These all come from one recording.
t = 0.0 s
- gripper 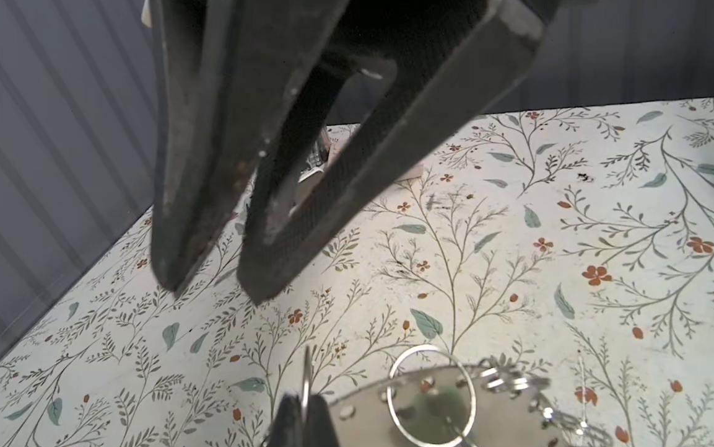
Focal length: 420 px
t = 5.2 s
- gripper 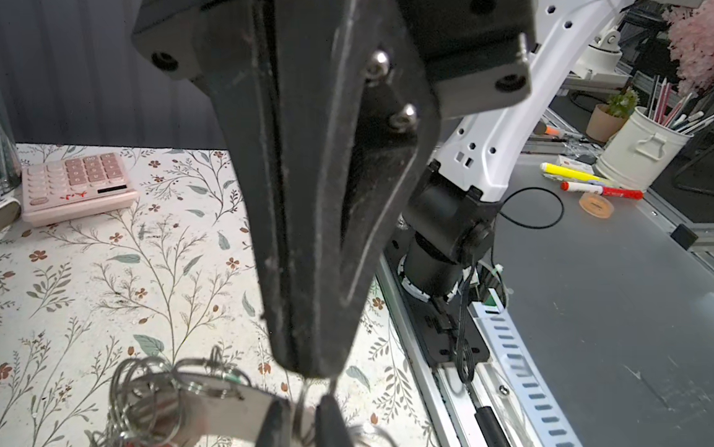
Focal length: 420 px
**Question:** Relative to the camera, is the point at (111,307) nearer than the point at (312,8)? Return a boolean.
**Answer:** false

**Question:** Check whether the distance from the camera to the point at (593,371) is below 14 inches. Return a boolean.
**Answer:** false

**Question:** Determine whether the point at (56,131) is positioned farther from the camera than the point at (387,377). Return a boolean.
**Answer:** true

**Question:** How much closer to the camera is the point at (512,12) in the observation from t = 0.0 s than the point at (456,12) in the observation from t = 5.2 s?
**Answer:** 1.2 inches

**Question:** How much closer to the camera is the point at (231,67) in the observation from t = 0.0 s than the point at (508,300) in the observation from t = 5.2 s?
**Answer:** 19.2 inches

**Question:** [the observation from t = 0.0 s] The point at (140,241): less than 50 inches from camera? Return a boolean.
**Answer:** true

